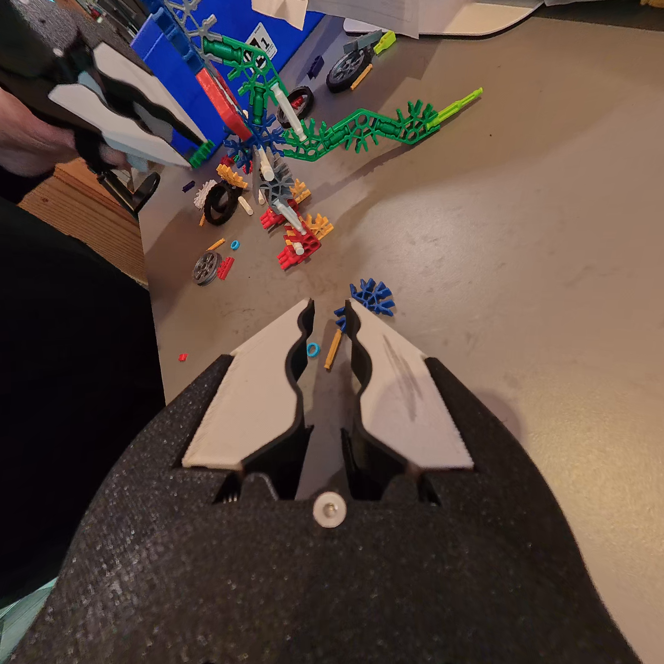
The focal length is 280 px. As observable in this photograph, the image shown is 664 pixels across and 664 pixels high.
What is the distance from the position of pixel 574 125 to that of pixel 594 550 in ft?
0.633

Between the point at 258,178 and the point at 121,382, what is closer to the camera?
the point at 258,178

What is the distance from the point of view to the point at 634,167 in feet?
0.412

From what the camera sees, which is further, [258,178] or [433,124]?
[433,124]

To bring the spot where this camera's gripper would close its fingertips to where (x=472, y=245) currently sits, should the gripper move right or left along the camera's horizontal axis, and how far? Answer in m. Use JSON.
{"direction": "right", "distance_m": 0.076}

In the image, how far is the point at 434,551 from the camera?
46mm

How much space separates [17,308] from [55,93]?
17.0 centimetres

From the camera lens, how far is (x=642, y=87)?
13.5 cm

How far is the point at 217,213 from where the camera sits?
31.8 centimetres

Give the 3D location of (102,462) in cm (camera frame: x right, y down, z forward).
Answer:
(-20.1, 11.5, 24.4)

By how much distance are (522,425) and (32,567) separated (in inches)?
14.13

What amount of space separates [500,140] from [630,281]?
0.356 feet

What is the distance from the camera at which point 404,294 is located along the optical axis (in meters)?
0.163

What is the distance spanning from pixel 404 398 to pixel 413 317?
8.4 cm

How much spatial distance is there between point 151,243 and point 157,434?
406 mm

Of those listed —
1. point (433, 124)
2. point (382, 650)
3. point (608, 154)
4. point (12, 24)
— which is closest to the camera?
point (382, 650)

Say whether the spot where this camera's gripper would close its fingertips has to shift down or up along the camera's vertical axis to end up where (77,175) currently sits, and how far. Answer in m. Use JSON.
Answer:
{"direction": "up", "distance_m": 0.347}

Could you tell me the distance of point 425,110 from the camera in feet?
0.600

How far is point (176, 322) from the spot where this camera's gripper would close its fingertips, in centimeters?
20.7

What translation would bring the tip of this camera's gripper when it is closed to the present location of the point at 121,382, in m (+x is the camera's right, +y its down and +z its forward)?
(-0.202, 0.063, 0.115)

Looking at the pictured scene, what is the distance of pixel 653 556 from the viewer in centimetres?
8.7

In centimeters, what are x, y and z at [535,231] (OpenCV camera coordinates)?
(10.1, -5.0, 13.8)

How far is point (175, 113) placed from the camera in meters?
0.243

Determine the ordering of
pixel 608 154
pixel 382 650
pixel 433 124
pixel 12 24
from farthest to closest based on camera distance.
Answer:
pixel 12 24 > pixel 433 124 > pixel 608 154 > pixel 382 650

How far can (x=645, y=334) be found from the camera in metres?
0.105

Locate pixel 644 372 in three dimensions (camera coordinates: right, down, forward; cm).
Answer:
(11.5, 1.5, 10.2)

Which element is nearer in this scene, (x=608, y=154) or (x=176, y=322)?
(x=608, y=154)
